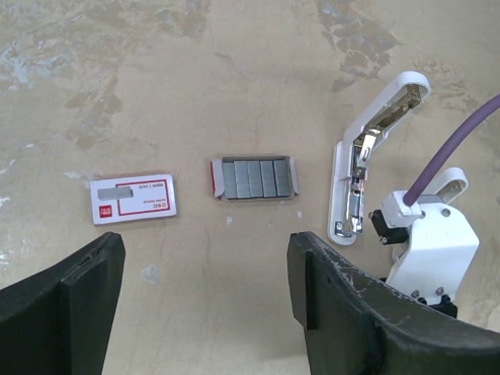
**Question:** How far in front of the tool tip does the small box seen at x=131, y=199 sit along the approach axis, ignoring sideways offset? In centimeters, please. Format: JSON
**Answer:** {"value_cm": 14.5}

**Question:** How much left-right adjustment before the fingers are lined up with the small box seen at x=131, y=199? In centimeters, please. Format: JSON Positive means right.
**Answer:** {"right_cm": -7.8}

